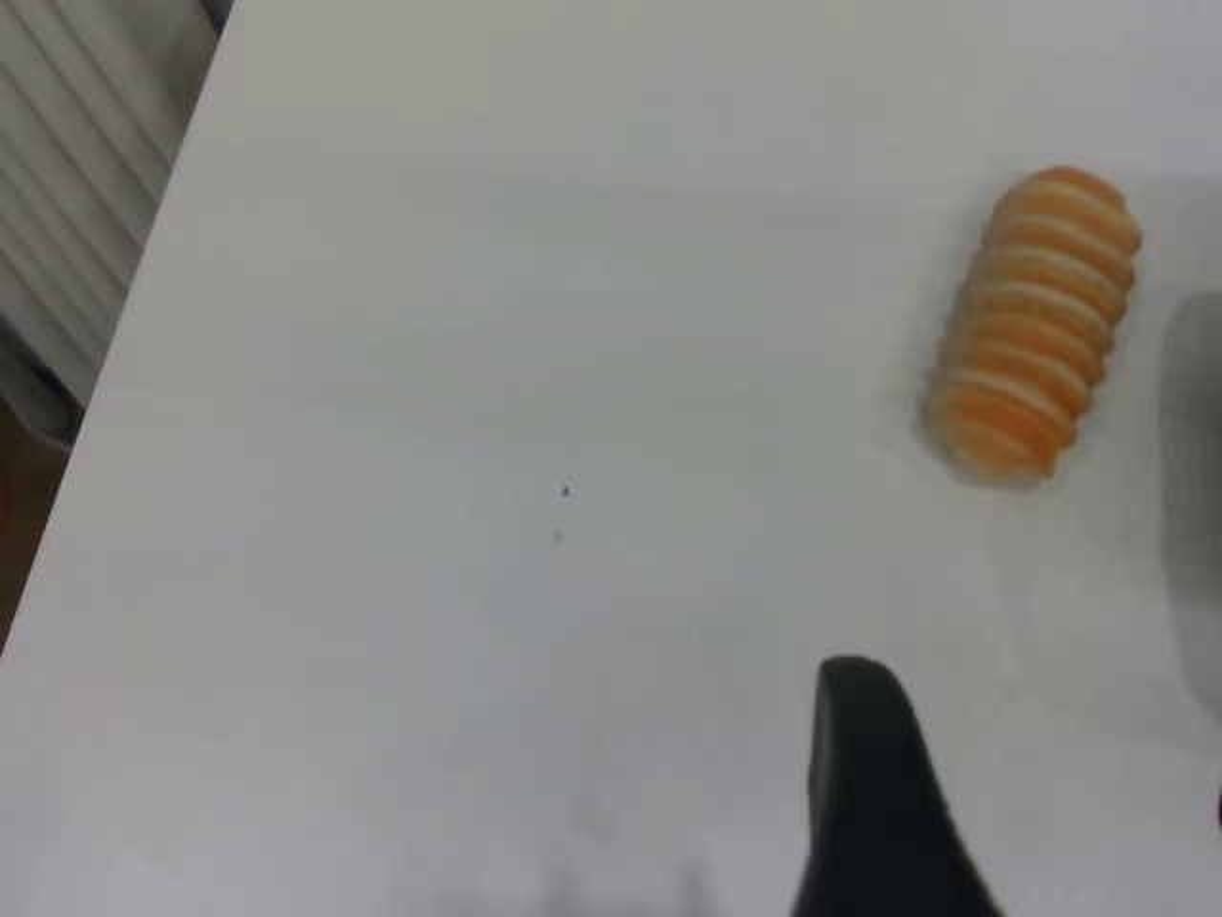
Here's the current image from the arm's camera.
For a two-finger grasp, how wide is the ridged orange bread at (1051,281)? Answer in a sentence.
The ridged orange bread at (1051,281) is approximately 0.061 m in width.

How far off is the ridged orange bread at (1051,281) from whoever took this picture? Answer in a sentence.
In this image, the depth of the ridged orange bread at (1051,281) is roughly 0.474 m.

